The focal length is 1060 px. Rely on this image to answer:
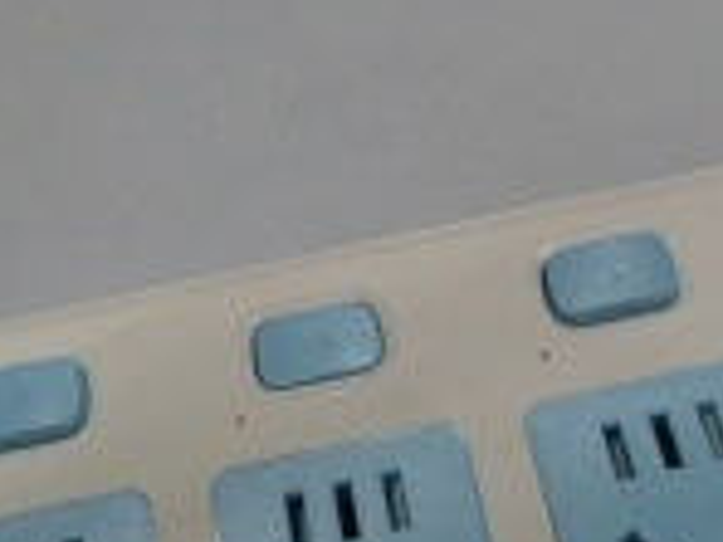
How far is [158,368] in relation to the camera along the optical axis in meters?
0.150

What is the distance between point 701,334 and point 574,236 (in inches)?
0.91

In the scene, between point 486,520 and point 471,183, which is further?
point 471,183

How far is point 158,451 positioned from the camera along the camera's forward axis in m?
0.143

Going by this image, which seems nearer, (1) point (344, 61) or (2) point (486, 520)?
(2) point (486, 520)

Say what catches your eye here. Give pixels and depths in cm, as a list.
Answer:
- power strip (417,520): 13.3 cm

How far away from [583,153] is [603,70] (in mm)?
21

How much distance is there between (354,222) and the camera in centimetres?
19.5

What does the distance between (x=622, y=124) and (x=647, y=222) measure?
5.1 centimetres

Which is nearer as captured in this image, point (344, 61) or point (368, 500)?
point (368, 500)

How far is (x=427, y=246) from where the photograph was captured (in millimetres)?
155

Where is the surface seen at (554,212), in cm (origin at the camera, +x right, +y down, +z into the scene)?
(2.8, -0.9, 15.5)

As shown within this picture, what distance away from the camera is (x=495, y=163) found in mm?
198

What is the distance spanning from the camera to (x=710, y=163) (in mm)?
191

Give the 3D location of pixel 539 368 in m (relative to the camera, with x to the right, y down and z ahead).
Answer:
(0.024, 0.013, 0.142)

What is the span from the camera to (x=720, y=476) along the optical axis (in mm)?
131

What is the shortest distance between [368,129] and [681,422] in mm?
93

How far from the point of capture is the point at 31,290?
0.644 feet
